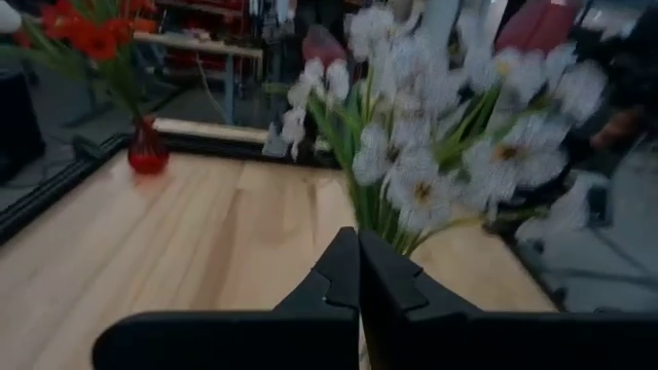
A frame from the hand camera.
Estimate the actual length of the small red vase near x=147, y=150. Give it in mm. A rough figure will do.
94
distance camera the small red vase near x=147, y=150
Give it in mm. A rough figure will do.
598
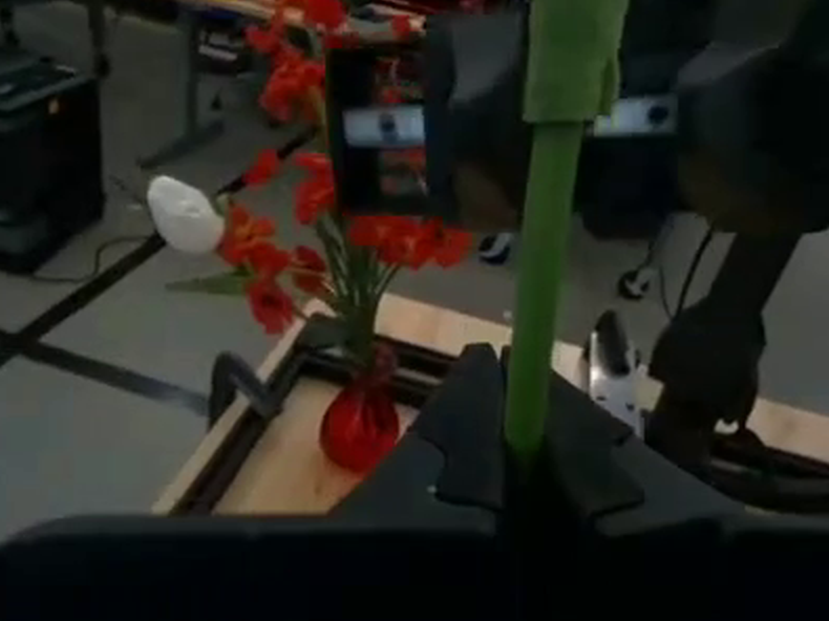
distance camera the small red vase near x=362, y=424
Give it in mm. A rough figure will do.
561
